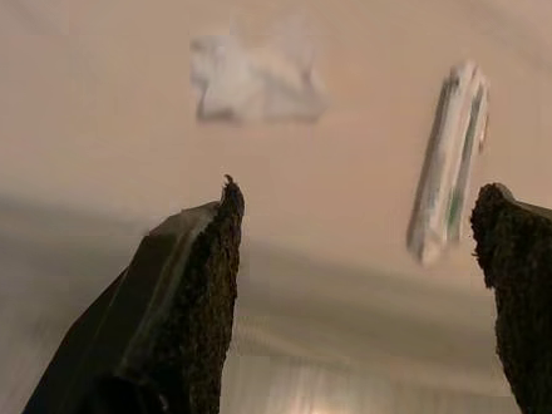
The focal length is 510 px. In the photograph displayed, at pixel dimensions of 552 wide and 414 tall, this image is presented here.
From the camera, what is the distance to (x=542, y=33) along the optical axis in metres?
0.341

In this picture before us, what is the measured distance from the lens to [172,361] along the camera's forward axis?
0.065m

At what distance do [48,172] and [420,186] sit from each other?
215 millimetres

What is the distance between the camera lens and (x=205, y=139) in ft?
0.981

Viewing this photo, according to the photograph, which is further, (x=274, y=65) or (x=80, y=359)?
(x=274, y=65)

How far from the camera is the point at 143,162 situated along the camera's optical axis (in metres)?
0.296

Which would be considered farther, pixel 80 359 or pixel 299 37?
pixel 299 37

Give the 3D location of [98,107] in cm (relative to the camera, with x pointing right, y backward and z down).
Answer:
(-10.6, -30.5, -6.0)

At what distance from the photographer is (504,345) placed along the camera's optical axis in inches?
3.52

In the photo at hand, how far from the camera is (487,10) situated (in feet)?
1.128

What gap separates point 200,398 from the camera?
0.253ft

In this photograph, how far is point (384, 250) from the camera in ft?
0.933

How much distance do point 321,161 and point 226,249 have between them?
210mm

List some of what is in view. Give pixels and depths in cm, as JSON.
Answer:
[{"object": "tube", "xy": [449, 159], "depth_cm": 29.9}, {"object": "tissue", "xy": [254, 82], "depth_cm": 31.0}]

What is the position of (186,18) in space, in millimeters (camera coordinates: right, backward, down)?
(-58, -325, -123)

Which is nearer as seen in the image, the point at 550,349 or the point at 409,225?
the point at 550,349

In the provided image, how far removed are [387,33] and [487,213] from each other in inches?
10.20

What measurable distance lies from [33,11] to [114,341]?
328mm
